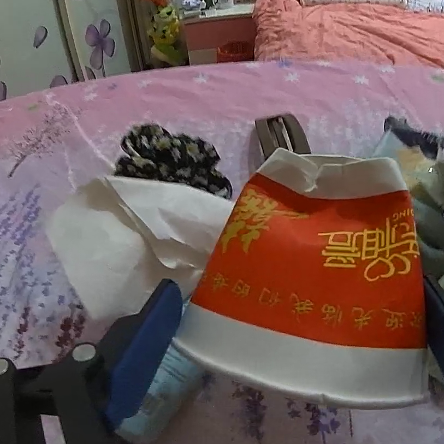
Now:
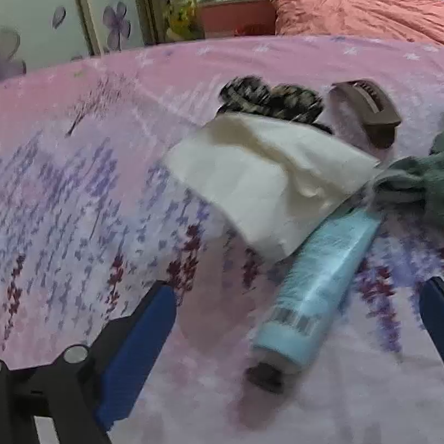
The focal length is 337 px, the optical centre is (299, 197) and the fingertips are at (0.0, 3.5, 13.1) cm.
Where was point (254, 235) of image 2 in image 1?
[98, 311]
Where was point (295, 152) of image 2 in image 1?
[156, 220]
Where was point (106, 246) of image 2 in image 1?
[19, 296]
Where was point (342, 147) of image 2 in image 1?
[223, 206]
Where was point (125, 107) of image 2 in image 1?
[59, 149]
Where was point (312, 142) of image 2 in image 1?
[183, 204]
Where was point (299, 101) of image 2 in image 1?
[185, 154]
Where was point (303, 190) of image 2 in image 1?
[163, 261]
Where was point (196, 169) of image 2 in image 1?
[66, 236]
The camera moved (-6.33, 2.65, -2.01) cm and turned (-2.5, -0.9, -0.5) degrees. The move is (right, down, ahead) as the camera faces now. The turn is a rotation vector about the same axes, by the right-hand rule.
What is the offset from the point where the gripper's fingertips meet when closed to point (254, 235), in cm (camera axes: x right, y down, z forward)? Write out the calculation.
Match in image 1: (98, 311)
Lens distortion: too large to triangulate
Depth ≈ 14.1 cm
Right of the camera = (x - centre x) × depth / focal length = (254 - 299) × 14.1 / 337 = -1.9 cm
Down from the camera = (y - centre y) × depth / focal length = (235 - 197) × 14.1 / 337 = 1.6 cm
Offset = (right, down, depth) - fingertips = (-1.9, 1.6, 14.1) - (0.0, 3.5, 13.1) = (-1.9, -1.9, 1.0) cm
If I closed now, would that point be between the fingertips? no
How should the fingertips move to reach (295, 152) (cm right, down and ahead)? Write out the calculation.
Match in image 1: (156, 220)
Lens distortion: large, but it has little effect on this depth
Corrected for the turn = (156, 220) rotated by (2.5, 0.9, 0.5) degrees = (162, 204)
Disparity in x = 162 - 295 = -133 px
Pixels from centre = 162 - 299 = -137 px
Depth = (focal length × move right - pixels from centre × move ahead) / disparity = (337 × (-6.33) - (-137) × (-2.01)) / (-133) = (-2133.21 - 275.37) / (-133) = -2408.58 / (-133) = 18.1 cm
Right of the camera = (x - centre x) × depth / focal length = (295 - 299) × 18.1 / 337 = -0.2 cm
Down from the camera = (y - centre y) × depth / focal length = (152 - 197) × 18.1 / 337 = -2.4 cm
Offset = (right, down, depth) - fingertips = (-0.2, -2.4, 18.1) - (0.0, 3.5, 13.1) = (-0.2, -5.9, 5.0) cm
If I closed now, would that point be between the fingertips? no
